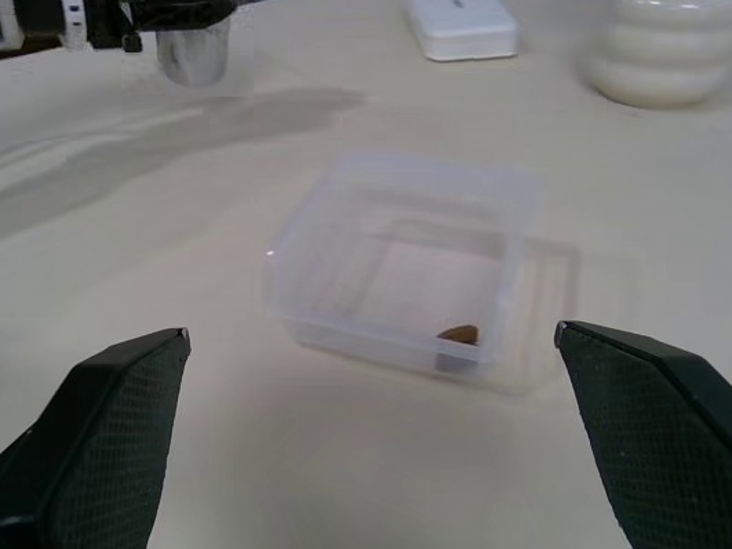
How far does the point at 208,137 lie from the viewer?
41.1 centimetres

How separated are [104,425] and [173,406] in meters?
0.03

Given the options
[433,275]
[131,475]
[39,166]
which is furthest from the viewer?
[39,166]

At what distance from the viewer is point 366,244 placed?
0.29 metres

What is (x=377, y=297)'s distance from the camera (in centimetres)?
26.2

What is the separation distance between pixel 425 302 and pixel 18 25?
10.18 inches

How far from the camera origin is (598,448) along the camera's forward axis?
0.09m

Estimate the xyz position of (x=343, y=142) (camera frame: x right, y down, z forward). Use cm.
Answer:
(-1.6, -9.4, 39.3)

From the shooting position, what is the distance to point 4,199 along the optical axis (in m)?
0.35

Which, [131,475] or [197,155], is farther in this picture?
[197,155]

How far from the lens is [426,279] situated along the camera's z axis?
0.886 ft

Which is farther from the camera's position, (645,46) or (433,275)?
(645,46)

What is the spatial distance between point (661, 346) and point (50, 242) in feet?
1.07

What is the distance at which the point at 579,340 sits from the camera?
9.7 centimetres

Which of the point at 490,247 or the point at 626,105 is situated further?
the point at 626,105

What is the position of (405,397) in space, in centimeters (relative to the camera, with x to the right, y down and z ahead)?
(1.5, 4.8, 21.1)

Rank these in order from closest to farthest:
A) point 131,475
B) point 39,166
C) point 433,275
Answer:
point 131,475, point 433,275, point 39,166

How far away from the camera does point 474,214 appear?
30.7 cm

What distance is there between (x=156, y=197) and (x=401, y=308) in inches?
7.46

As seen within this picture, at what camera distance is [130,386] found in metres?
0.07

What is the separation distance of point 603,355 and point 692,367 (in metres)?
0.01

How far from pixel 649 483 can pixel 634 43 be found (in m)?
0.40

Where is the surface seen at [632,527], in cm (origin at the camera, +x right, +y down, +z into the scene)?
(3.8, 3.7, 7.9)
